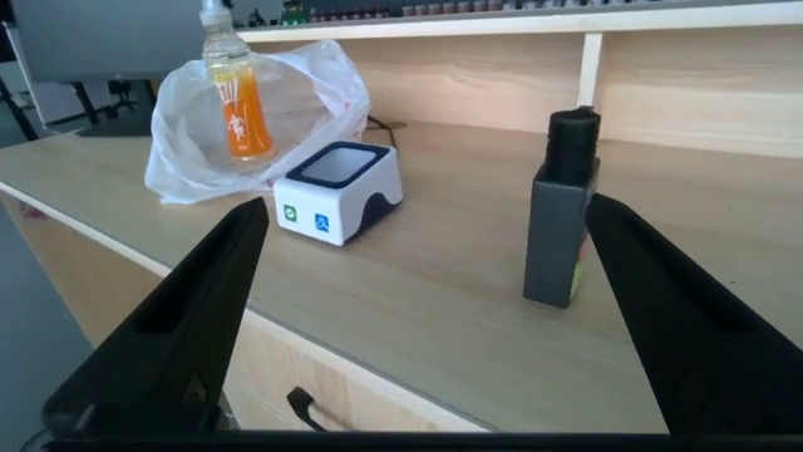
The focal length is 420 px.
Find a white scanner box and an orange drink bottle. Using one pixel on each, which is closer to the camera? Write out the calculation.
White scanner box: pixel (338, 192), depth ≈ 39.5 cm
Orange drink bottle: pixel (233, 94), depth ≈ 61.2 cm
Depths: 39.5 < 61.2
Answer: white scanner box
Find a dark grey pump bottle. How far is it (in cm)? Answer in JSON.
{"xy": [562, 207], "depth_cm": 26.9}
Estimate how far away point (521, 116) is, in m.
0.671
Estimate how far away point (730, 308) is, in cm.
7.8
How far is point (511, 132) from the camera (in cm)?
68.0
